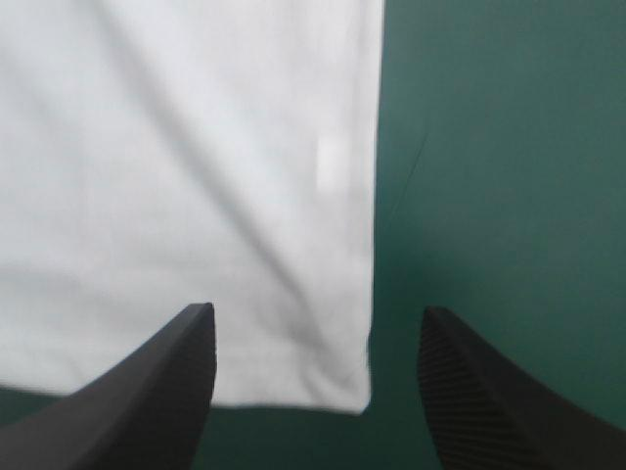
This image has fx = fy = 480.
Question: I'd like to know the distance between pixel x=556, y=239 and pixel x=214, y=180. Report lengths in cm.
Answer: Approx. 14.0 centimetres.

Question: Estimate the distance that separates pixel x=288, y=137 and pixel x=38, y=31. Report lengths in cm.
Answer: Approx. 11.3 centimetres.

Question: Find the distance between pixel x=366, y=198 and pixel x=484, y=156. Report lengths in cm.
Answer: Approx. 4.9 centimetres.

